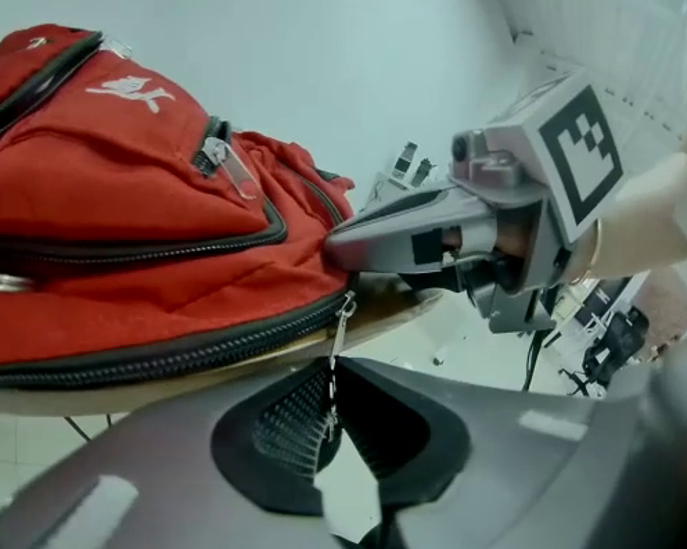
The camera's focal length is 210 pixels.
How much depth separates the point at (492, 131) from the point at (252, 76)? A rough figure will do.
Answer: 47 centimeters.
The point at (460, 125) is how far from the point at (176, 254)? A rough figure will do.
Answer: 219 centimeters.
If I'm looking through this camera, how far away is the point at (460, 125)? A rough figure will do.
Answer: 147 centimeters.
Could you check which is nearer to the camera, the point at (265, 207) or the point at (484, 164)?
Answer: The point at (484, 164).
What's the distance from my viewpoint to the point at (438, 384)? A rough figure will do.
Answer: 8 centimeters.
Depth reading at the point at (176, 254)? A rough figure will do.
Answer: 7 centimeters.
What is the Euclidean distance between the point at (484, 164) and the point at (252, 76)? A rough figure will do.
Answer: 95 centimeters.
